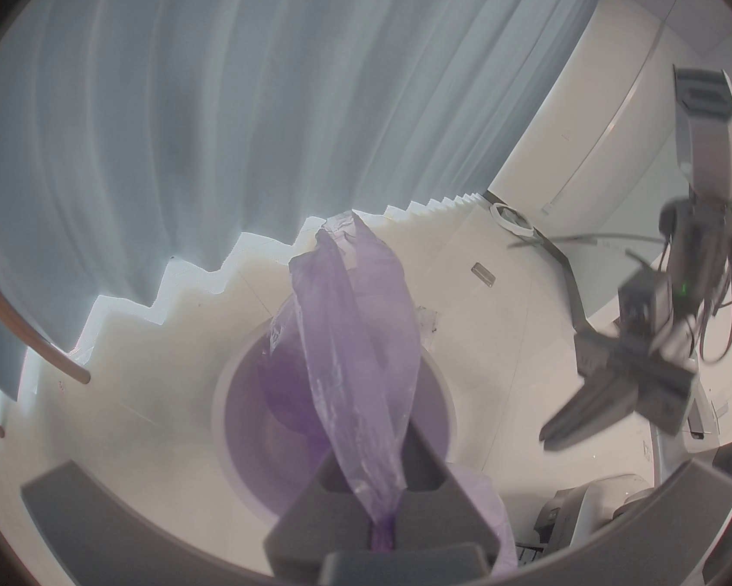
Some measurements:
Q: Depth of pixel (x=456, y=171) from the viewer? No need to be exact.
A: 104 centimetres.
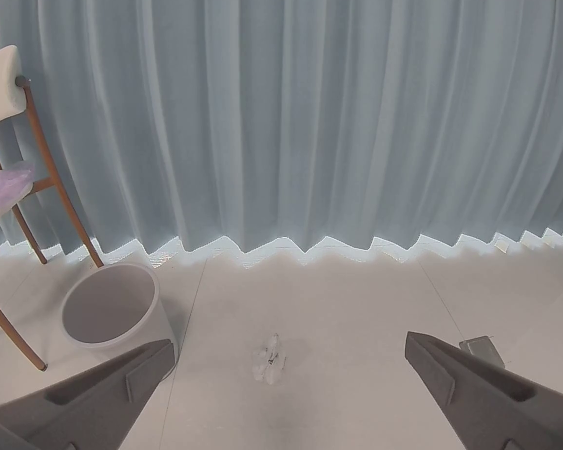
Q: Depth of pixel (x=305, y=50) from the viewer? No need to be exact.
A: 56 centimetres.
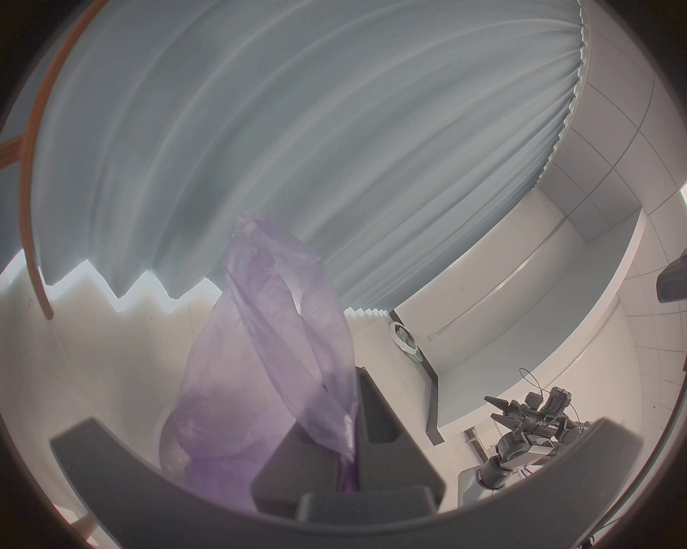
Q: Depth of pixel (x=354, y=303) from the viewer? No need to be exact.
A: 130 centimetres.
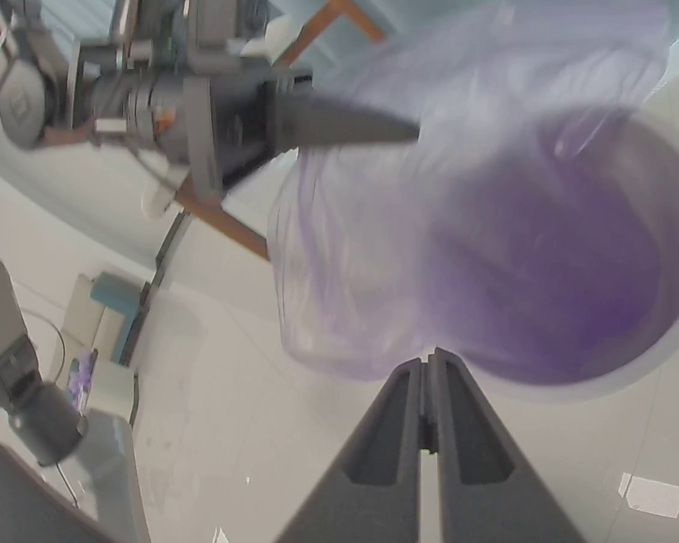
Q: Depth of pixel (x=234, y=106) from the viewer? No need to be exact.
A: 13 centimetres.
